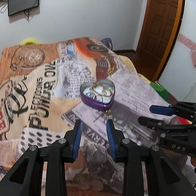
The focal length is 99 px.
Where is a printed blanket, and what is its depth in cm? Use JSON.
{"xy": [43, 97], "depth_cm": 24.0}
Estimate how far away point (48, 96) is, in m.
0.250
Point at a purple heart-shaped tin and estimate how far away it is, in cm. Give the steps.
Pixel: (98, 97)
Opposite edges: (79, 95), (114, 95)
Apparent size = 114 - 79 = 35 px
Physical size: about 9.2 cm
Distance = focal length * physical size / apparent size = 99 * 9.2 / 35 = 26.0 cm
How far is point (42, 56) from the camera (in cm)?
46.1
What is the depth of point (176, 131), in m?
0.096
